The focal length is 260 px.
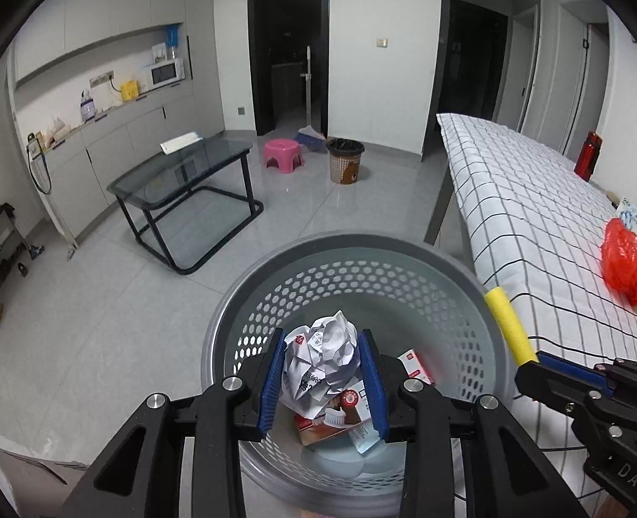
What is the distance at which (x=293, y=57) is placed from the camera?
2.45 m

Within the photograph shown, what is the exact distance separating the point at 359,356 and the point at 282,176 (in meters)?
1.91

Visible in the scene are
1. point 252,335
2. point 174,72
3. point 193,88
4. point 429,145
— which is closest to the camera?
point 252,335

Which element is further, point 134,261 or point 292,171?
point 292,171

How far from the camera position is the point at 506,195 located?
0.31 meters

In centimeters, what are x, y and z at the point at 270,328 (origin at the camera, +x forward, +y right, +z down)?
(28.5, -5.5, 7.9)

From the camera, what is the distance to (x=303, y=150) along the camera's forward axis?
83.93 inches

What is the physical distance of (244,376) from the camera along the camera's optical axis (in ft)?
0.27

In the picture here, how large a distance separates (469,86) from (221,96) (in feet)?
10.30

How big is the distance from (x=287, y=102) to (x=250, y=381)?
3.44 m

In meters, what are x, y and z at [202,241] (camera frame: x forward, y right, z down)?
(1.359, -0.655, -0.105)

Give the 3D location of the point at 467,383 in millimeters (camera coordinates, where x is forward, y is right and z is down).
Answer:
(207, 151, 125)

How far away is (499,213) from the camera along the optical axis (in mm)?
278

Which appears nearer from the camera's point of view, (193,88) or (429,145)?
(193,88)

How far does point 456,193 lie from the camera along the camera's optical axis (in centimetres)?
41.6

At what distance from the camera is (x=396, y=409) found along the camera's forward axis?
67 millimetres

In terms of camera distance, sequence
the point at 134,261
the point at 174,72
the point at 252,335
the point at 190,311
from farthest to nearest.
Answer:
the point at 174,72
the point at 134,261
the point at 190,311
the point at 252,335

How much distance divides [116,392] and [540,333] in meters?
1.31

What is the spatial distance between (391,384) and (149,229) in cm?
181.6

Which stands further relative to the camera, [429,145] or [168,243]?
[429,145]

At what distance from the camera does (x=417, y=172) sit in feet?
6.45

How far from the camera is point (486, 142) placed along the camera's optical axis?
50.8 centimetres

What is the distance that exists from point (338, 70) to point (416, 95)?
2.330 ft
